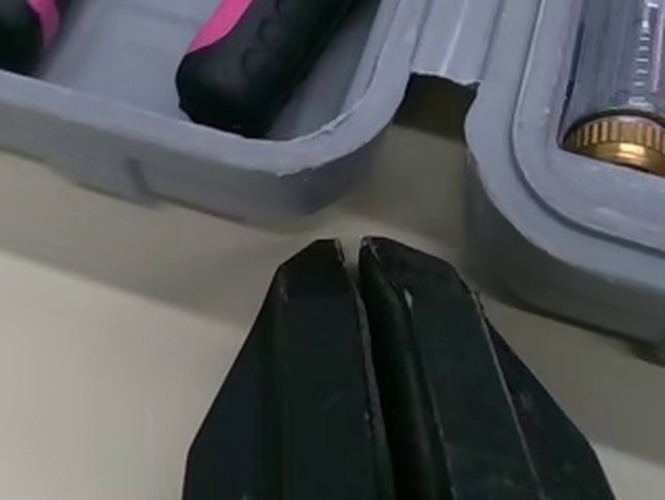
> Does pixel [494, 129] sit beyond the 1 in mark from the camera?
Yes
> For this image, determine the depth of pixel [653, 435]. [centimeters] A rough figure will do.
Looks like 10 cm.
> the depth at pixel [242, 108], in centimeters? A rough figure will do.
Somewhere near 9 cm.
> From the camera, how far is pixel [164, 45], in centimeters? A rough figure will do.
Its depth is about 11 cm.
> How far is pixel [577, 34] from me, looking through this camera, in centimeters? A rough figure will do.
Estimated at 10 cm.
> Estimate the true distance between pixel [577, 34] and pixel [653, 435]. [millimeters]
My estimate is 48 mm.
